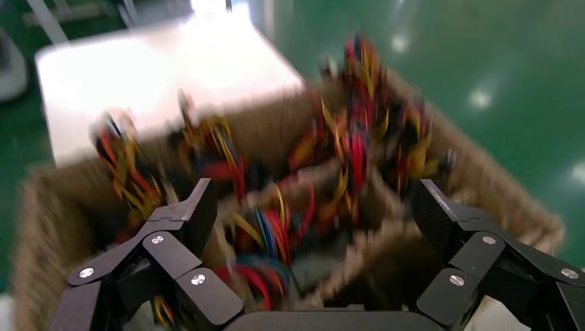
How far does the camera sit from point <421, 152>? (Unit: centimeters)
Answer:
30.4 centimetres
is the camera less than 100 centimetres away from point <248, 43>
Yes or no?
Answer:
yes
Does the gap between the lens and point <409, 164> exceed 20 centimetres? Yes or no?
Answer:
yes
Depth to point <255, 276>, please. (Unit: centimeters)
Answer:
23.3 centimetres
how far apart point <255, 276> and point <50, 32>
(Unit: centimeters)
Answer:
175.9 centimetres
